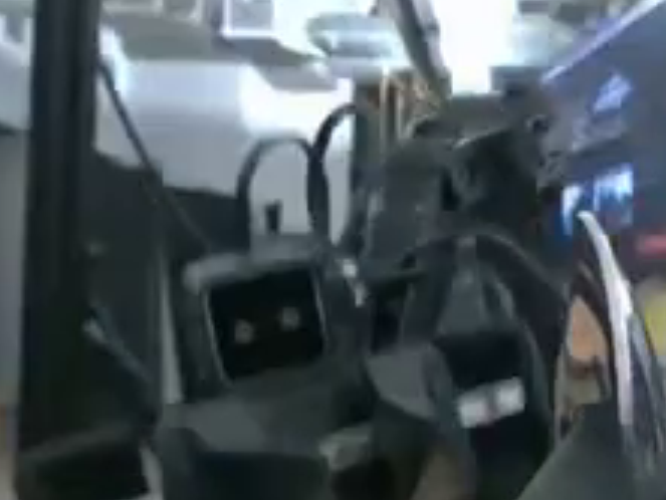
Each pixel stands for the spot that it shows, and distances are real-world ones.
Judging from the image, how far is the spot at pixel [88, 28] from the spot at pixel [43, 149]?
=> 3.3 inches
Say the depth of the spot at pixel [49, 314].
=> 26.7 inches
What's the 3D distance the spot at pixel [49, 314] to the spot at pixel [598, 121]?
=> 31.2 inches
